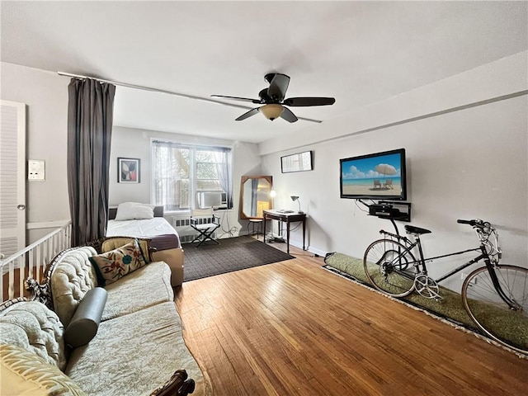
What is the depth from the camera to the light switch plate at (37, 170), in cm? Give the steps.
Edges: (36, 159), (36, 181)
Actual span across the line of sight ≈ 20.9 cm
Span in pixels = 181 − 159 = 22 px
Focal length ≈ 220 px
Depth = focal length × actual span / span in pixels = 220 × 20.9 / 22 = 209.0 cm
